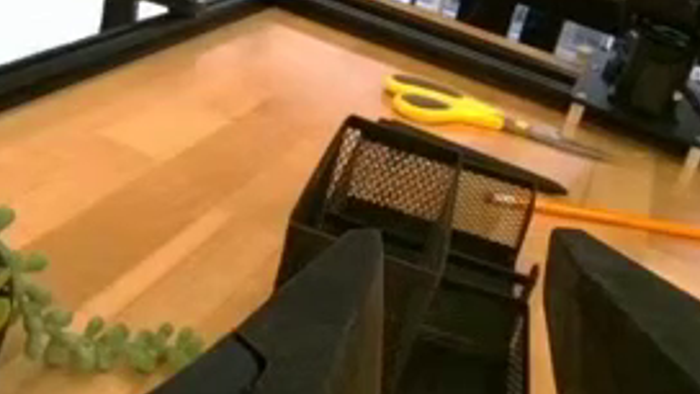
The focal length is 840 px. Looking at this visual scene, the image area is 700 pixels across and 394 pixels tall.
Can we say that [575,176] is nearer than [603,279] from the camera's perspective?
No

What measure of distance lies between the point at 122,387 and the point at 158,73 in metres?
0.323

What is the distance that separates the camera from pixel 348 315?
8.1cm

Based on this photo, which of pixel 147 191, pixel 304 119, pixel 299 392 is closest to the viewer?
pixel 299 392

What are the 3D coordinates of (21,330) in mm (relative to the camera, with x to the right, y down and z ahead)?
(-130, 52, 338)

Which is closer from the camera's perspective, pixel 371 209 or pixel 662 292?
pixel 662 292

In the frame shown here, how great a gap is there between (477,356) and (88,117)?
11.19 inches

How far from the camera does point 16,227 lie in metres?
0.405

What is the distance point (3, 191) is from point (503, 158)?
0.352 m

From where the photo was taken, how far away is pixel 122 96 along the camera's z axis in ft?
1.829

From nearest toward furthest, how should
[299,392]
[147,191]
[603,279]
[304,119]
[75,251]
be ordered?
[299,392] < [603,279] < [75,251] < [147,191] < [304,119]

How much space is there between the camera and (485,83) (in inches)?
29.85

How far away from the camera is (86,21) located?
2.947 meters

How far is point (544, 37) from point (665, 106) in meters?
0.399

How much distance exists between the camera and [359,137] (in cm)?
48.2

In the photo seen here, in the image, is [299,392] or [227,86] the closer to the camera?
[299,392]

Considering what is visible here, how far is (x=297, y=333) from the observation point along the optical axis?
76 millimetres

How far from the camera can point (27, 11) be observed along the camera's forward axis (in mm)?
2900

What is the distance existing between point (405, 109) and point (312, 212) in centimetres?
24.5

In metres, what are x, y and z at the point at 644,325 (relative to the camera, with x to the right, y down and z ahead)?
(0.027, 0.012, 0.077)

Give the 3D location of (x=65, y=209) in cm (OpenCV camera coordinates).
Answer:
(-14.4, 0.6, 42.8)

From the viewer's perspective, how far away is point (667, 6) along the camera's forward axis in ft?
2.229

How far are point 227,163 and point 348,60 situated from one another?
0.249 metres
